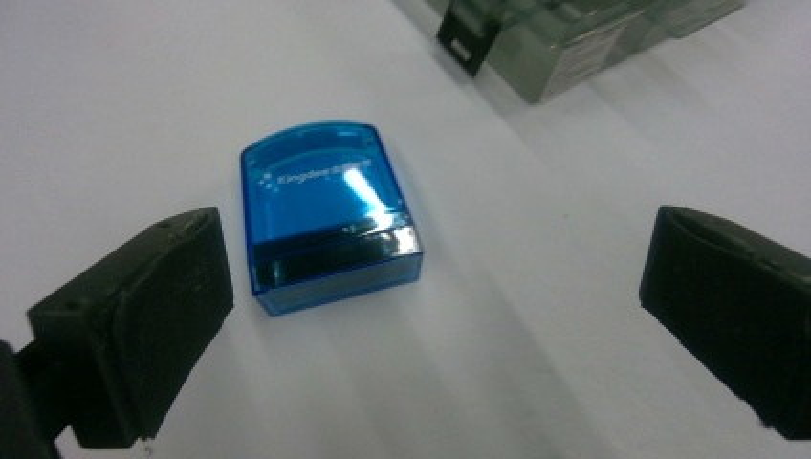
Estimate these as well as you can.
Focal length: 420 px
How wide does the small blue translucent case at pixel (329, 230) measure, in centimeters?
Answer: 4.8 cm
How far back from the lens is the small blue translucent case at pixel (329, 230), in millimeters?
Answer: 124 mm
